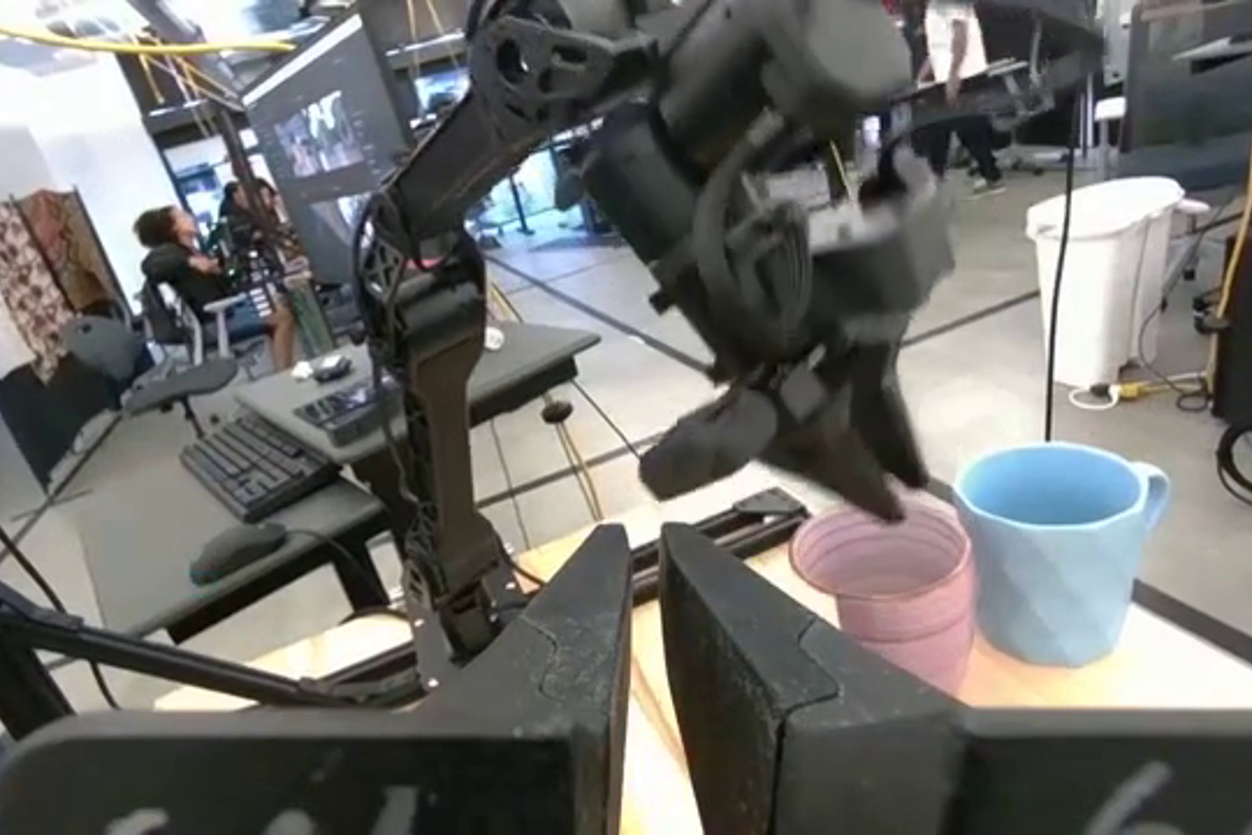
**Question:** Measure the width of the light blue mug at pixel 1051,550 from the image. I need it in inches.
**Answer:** 3 in.

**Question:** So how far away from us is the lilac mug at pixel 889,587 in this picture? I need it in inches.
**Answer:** 15 in.

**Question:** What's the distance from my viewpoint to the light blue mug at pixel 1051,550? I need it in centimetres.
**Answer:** 37 cm.

